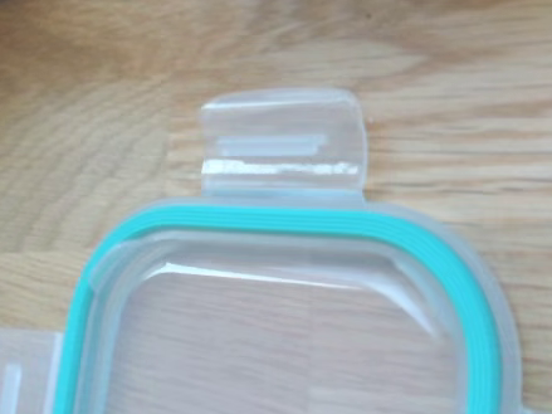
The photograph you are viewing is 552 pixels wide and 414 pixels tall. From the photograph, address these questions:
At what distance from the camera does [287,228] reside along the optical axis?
0.188 metres

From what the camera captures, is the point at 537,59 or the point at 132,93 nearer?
the point at 537,59

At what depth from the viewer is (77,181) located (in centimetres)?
23.8

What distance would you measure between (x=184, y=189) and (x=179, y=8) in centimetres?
5.6

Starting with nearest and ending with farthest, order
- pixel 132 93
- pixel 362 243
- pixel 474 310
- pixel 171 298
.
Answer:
pixel 474 310, pixel 362 243, pixel 171 298, pixel 132 93

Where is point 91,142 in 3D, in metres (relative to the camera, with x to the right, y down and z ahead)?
(-0.057, -0.020, 0.238)

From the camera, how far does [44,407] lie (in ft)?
0.756

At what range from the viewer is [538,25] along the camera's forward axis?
0.533ft

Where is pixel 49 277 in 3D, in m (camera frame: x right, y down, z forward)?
(-0.069, 0.021, 0.238)

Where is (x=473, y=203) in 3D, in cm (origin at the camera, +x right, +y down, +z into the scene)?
(4.4, -0.1, 16.5)

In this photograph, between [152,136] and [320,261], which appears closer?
[320,261]

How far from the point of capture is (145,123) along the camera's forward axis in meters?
0.226

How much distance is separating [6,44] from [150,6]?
6.6 cm

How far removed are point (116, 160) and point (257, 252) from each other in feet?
0.200

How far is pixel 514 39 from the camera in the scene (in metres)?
0.165

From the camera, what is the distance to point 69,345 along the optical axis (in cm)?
22.5

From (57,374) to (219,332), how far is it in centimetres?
6.0

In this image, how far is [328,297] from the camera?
181 mm

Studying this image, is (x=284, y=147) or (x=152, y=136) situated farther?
(x=152, y=136)

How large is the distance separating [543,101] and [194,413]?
11.6 cm

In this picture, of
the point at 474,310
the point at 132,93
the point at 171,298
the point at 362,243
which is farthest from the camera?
the point at 132,93

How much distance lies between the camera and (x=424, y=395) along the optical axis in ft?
0.539

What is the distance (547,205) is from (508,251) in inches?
0.50
